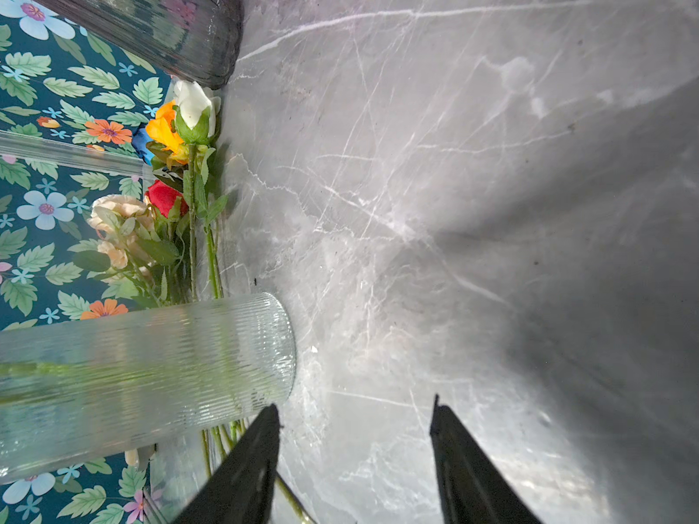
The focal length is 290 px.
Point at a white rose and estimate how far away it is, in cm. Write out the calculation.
Pixel: (195, 97)
Edges: (187, 124), (204, 87)
Size in the image = sqrt((204 - 187)**2 + (124 - 87)**2) = 41 px
True size ~ 4.2 cm
Distance from the camera = focal length * true size / size in the image = 290 * 4.2 / 41 = 29.7 cm
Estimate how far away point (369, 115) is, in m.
0.17
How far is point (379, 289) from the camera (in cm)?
15.8
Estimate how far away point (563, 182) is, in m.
0.10
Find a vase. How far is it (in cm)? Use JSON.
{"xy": [32, 401], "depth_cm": 14.5}
